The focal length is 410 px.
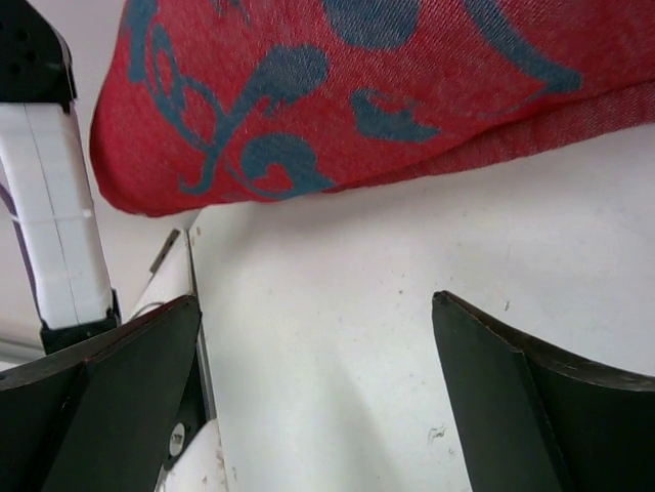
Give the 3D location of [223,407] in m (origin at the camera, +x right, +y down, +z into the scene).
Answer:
(-0.097, 0.145, 0.368)

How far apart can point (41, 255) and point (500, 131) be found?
1.198ft

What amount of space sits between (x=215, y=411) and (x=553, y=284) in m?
0.32

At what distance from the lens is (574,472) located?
2.60 inches

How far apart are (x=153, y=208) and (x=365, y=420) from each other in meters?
0.23

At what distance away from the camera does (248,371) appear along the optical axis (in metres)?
0.36

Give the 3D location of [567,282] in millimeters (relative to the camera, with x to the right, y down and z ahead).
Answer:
(105, 15, 178)

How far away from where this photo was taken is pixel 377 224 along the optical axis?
0.984ft

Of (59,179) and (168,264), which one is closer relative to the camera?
(59,179)

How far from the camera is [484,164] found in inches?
9.33

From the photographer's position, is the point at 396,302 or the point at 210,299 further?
the point at 210,299

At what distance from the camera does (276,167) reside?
0.800 feet

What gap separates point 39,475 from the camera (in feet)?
0.23

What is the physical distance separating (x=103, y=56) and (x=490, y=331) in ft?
2.01

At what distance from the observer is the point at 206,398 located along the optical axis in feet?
1.30

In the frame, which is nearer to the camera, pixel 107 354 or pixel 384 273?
pixel 107 354

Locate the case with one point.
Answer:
(308, 92)

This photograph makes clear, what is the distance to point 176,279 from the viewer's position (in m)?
0.60
